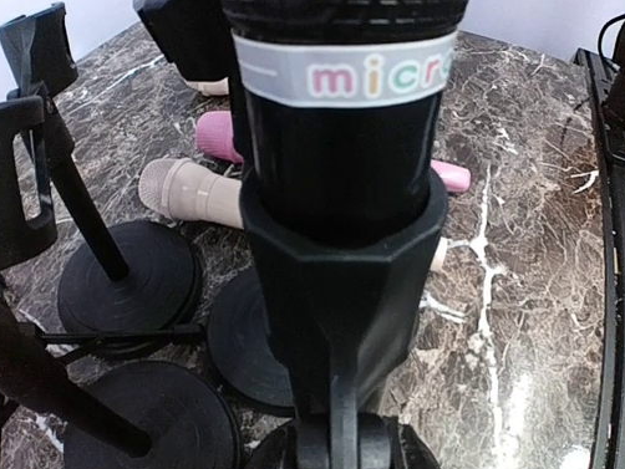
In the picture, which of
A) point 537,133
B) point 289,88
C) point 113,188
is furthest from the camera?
point 537,133

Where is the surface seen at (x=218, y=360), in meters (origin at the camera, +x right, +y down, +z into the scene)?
(-0.057, 0.075, 0.246)

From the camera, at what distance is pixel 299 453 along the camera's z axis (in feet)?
0.248

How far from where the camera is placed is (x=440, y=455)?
0.215 m

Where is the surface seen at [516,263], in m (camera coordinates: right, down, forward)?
(0.154, 0.023, 0.300)

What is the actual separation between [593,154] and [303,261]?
0.439 m

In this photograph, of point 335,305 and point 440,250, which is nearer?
point 335,305

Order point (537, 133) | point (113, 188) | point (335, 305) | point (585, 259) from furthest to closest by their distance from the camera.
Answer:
point (537, 133), point (113, 188), point (585, 259), point (335, 305)

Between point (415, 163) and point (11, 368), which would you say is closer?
point (415, 163)

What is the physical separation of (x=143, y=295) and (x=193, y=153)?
0.166 m

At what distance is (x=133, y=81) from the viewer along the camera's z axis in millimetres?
483

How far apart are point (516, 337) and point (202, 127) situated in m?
0.297

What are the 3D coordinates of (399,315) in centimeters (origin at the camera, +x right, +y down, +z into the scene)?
(1.8, 1.7, 8.8)

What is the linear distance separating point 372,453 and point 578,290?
28.0 centimetres

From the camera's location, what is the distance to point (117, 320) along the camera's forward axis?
25.6 cm

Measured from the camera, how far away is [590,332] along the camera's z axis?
257 millimetres

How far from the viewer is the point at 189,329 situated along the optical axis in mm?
256

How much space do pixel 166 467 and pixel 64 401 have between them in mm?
94

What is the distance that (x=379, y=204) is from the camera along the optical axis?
0.068 metres

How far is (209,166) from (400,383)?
24.7cm

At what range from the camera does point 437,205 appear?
79 millimetres

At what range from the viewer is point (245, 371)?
24.0 cm

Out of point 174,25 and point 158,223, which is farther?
point 158,223
